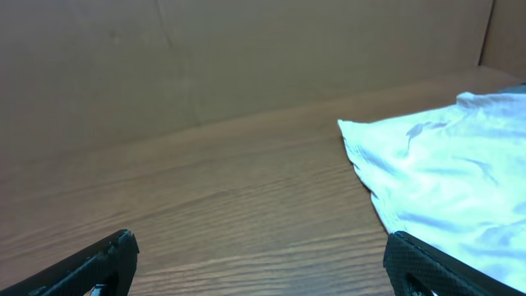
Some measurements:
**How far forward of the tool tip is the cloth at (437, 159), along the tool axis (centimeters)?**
Roughly 24.8 centimeters.

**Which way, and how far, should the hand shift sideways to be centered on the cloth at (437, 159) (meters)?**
It's 0.237 meters to the right.

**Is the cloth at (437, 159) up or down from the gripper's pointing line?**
Shift down.

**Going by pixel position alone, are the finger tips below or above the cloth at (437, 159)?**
In the picture, the finger tips are below the cloth at (437, 159).

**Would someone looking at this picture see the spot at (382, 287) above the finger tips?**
No.

